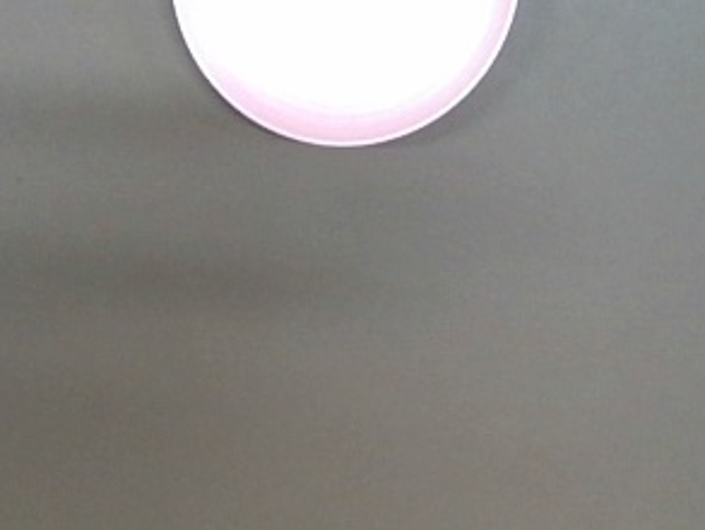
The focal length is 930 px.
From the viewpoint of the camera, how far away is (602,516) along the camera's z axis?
0.643 metres

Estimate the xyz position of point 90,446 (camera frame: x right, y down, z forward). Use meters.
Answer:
(-0.180, 0.125, 0.632)

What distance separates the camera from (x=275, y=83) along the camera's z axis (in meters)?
0.548

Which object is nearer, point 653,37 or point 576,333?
point 653,37

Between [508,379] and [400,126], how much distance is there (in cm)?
18.5

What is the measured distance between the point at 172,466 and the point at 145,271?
0.140 m

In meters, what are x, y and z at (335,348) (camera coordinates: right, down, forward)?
(-0.012, 0.054, 0.610)

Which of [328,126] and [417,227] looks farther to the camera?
[417,227]

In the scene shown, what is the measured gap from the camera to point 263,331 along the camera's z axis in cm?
60.7

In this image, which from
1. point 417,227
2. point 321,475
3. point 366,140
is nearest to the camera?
point 366,140

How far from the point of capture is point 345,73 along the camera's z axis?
0.549 m

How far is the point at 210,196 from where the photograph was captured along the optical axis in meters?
0.581

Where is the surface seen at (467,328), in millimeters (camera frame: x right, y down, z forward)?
(73, 41, 606)

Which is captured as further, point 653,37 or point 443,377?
point 443,377

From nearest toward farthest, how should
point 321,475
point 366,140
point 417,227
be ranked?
point 366,140
point 417,227
point 321,475

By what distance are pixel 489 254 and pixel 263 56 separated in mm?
186

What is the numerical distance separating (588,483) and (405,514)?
12.4 centimetres

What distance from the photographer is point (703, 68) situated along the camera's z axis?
0.559m

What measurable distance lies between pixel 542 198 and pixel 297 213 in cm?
15.2

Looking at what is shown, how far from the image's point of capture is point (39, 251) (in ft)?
1.943

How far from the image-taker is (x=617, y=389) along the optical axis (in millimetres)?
616

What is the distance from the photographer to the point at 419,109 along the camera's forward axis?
547 millimetres

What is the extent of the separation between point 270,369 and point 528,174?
20.7 cm
